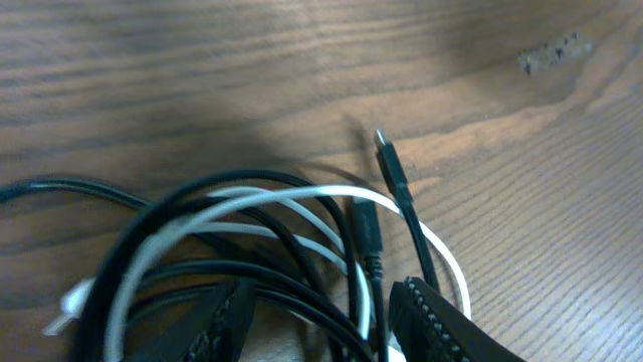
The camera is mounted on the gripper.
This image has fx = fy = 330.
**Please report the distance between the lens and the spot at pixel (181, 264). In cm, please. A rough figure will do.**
About 11 cm

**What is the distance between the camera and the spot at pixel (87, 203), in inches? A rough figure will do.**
About 4 in

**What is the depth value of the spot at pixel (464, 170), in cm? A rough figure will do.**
About 17 cm

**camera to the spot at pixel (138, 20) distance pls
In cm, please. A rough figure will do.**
About 13 cm

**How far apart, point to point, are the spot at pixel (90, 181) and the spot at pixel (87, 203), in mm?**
About 7 mm

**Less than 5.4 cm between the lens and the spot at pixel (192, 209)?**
No

